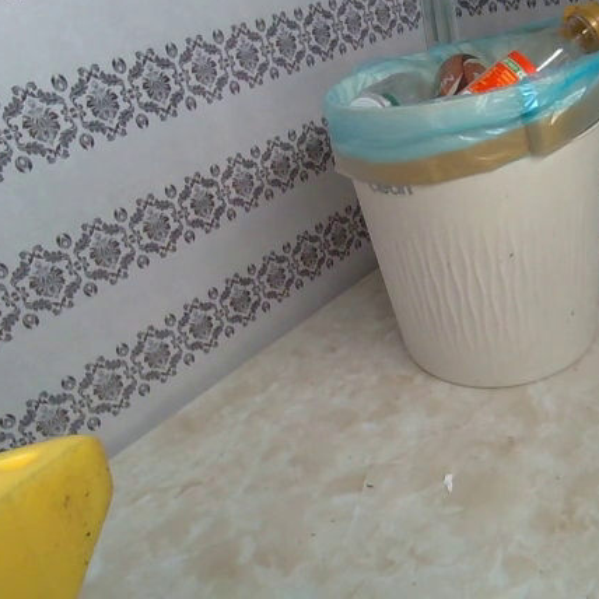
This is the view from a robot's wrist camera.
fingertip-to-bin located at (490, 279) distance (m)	0.42
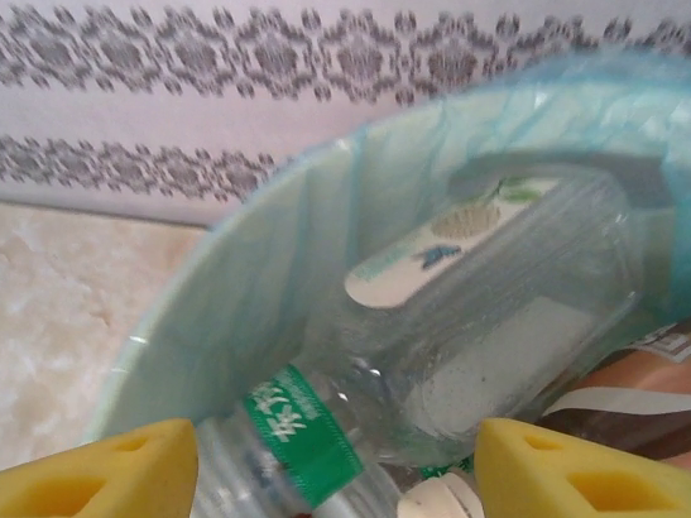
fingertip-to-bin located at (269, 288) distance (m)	0.08
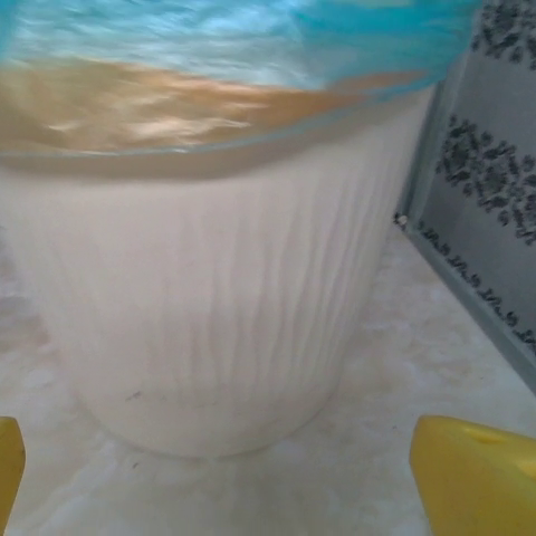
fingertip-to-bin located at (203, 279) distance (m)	0.08
